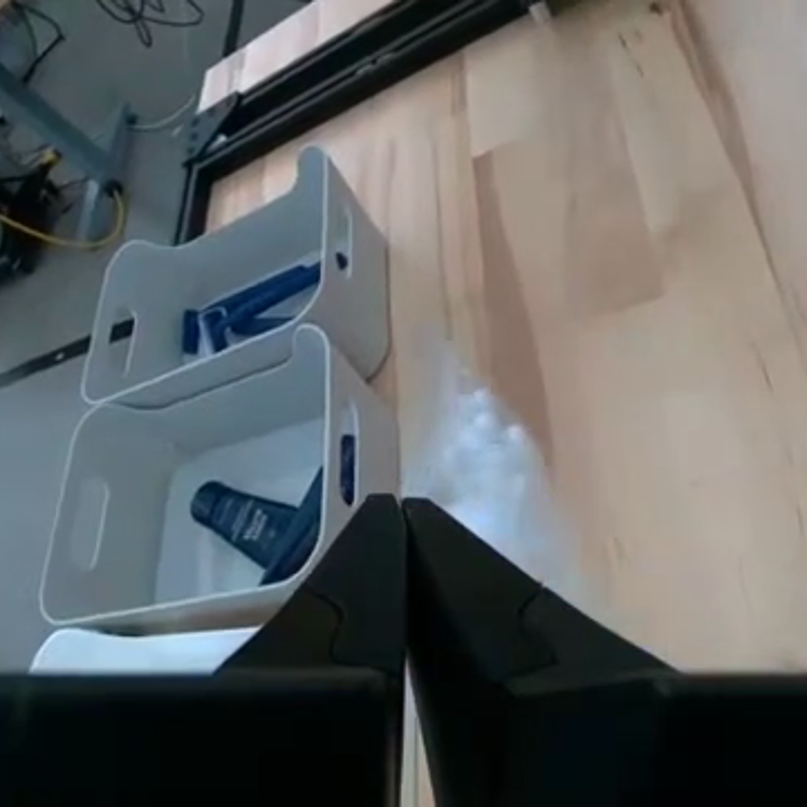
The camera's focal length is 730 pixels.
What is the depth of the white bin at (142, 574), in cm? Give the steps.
Actual span ~ 21.5 cm
Opposite edges: (46, 564), (393, 429)
Span in pixels = sqrt((393 - 46)**2 + (564 - 429)**2) = 372 px
Distance = focal length * actual span / span in pixels = 730 * 21.5 / 372 = 42.2 cm
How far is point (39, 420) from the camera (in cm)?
229.3
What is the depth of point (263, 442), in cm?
46.7
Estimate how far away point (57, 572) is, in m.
0.42
